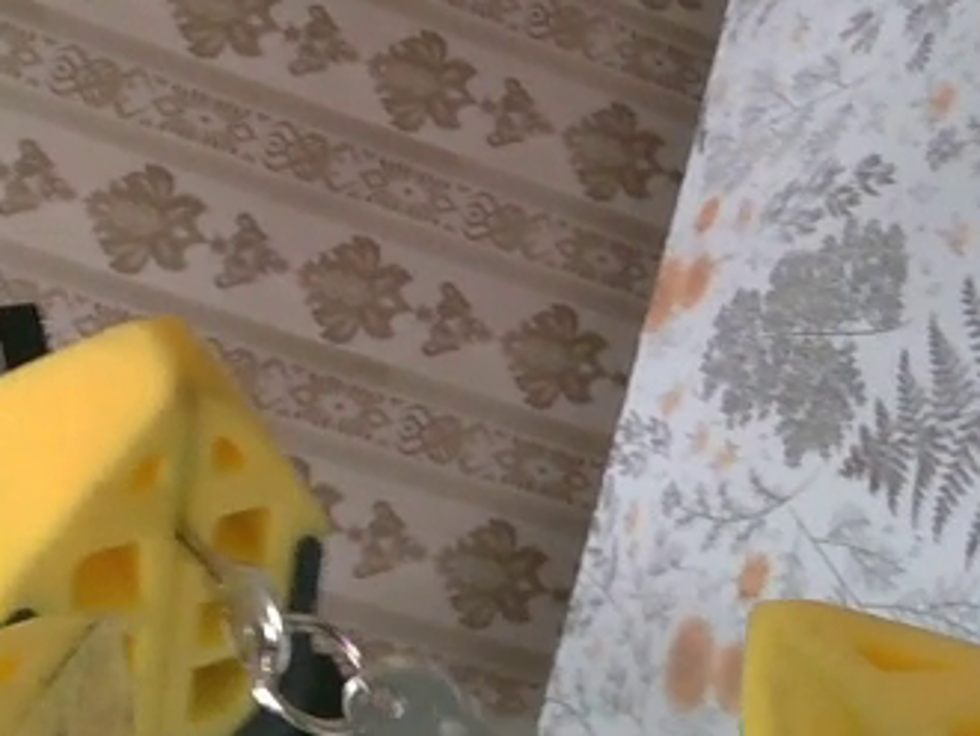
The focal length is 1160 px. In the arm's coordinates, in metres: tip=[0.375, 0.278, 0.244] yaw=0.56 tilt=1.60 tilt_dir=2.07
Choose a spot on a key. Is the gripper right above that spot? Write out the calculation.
Key: at (259, 621)
Going straight down, the gripper lands: right of the image
Offset right in the image ≈ -0.050 m
Offset up in the image ≈ 0.059 m
Image right, in the arm's axes = (cos(yaw), sin(yaw)) = (cos(0.56), sin(0.56)) = (0.847, 0.531)
Image up, in the arm's axes = (-sin(yaw), cos(yaw)) = (-0.531, 0.847)
Move = offset right · image right + offset up · image up = -0.050 · (0.847, 0.531) + 0.059 · (-0.531, 0.847) = (-0.074, 0.023) m
New position = tip + move = (0.375, 0.278) + (-0.074, 0.023) = (0.301, 0.301) m
Length of the move = √((-0.074)² + 0.023²) = 0.077 m
Lined up (within 0.02 m)? 0.077 ≥ 0.02, so no
